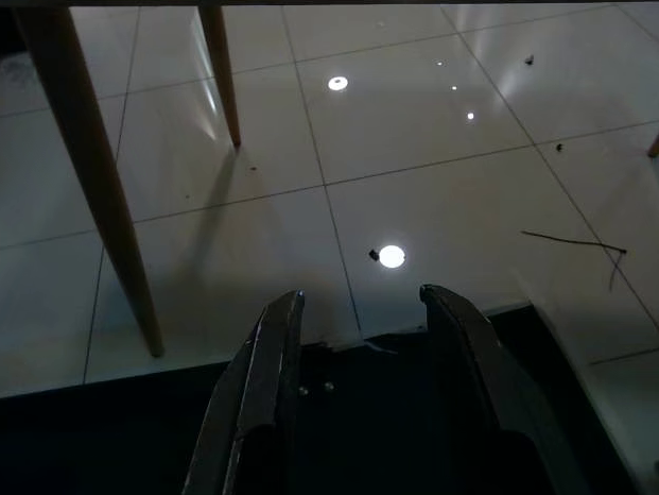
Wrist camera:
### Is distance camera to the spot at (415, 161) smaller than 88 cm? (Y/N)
N

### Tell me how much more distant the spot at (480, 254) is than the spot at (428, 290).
89.5 cm

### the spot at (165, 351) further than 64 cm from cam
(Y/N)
Y

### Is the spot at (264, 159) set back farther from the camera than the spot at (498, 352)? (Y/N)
Y

